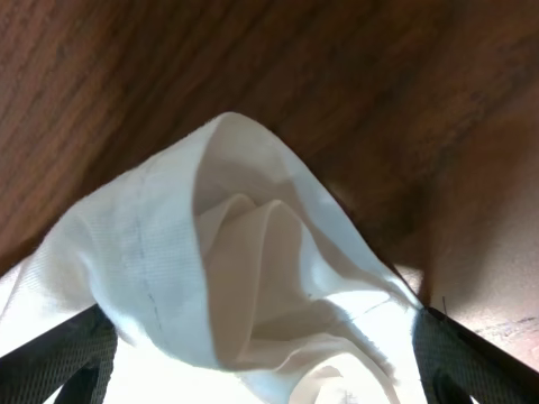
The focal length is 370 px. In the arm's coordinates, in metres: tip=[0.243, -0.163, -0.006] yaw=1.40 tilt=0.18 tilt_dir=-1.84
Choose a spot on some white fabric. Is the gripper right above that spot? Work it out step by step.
White fabric: at (210, 214)
Going straight down, the gripper lands at: (267, 334)
Gap right in the picture ≈ -0.013 m
Gap up in the picture ≈ 0.034 m
Picture right, in the arm's axes = (cos(yaw), sin(yaw)) = (cos(1.40), sin(1.40)) = (0.170, 0.985)
Picture up, in the arm's axes = (-sin(yaw), cos(yaw)) = (-0.985, 0.170)
Move = gap right × picture right + gap up × picture up = -0.013 × (0.170, 0.985) + 0.034 × (-0.985, 0.170) = (-0.036, -0.007) m
Target = tip + move = (0.243, -0.163) + (-0.036, -0.007) = (0.207, -0.170) m
Length of the move = √((-0.036)² + (-0.007)²) = 0.037 m
Lined up (within 0.02 m)? 0.037 ≥ 0.02, so no
